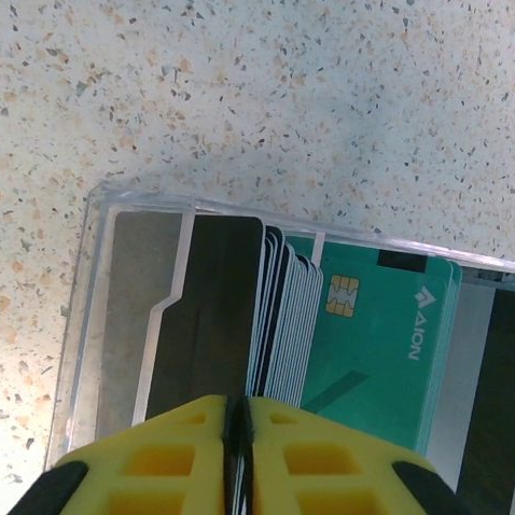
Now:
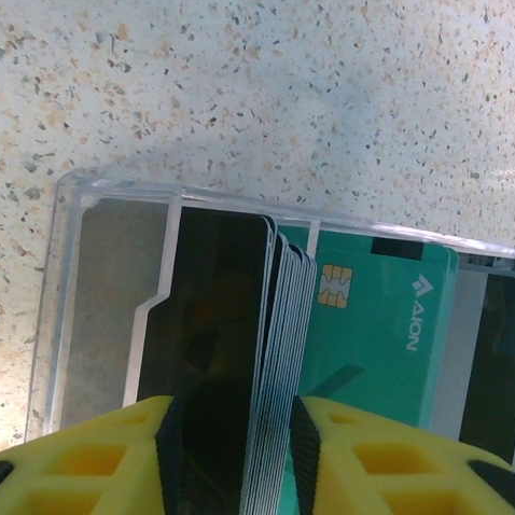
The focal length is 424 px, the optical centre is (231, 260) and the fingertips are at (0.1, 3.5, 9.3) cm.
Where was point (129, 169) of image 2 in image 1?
[187, 185]
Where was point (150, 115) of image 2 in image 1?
[206, 138]
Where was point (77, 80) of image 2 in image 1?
[144, 108]
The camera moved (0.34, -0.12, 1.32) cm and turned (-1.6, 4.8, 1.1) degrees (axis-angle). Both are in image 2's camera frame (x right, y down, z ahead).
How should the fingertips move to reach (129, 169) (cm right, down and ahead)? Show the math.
In image 1: (187, 185)
Lens distortion: small
With the camera's turn undone = (187, 185) rotated by (1.6, -4.8, -1.1) degrees = (149, 173)
Disparity in x = 149 - 129 = 20 px
Pixels from centre = 149 - 231 = -82 px
Depth = (focal length · move right - pixels from centre · move ahead) / disparity = (424 · 0.34 - (-82) · 1.32) / 20 = (144.16 - (-108.24)) / 20 = 252.4 / 20 = 12.6 cm
Right of the camera = (x - centre x) · depth / focal length = (129 - 231) · 12.6 / 424 = -3.0 cm
Down from the camera = (y - centre y) · depth / focal length = (169 - 260) · 12.6 / 424 = -2.7 cm
Offset = (right, down, depth) - fingertips = (-3.0, -2.7, 12.6) - (0.1, 3.5, 9.3) = (-3.1, -6.2, 3.3) cm
If I closed now, would that point be between the fingertips? no
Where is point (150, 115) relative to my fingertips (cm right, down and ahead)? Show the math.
In image 1: (206, 138)
Lens distortion: small
With the camera's turn undone = (206, 138) rotated by (1.6, -4.8, -1.1) degrees = (167, 125)
Disparity in x = 167 - 150 = 17 px
Pixels from centre = 167 - 231 = -64 px
Depth = (focal length · move right - pixels from centre · move ahead) / disparity = (424 · 0.34 - (-64) · 1.32) / 17 = (144.16 - (-84.48)) / 17 = 228.64 / 17 = 13.4 cm
Right of the camera = (x - centre x) · depth / focal length = (150 - 231) · 13.4 / 424 = -2.6 cm
Down from the camera = (y - centre y) · depth / focal length = (115 - 260) · 13.4 / 424 = -4.6 cm
Offset = (right, down, depth) - fingertips = (-2.6, -4.6, 13.4) - (0.1, 3.5, 9.3) = (-2.7, -8.1, 4.1) cm
If I closed now, would that point be between the fingertips? no
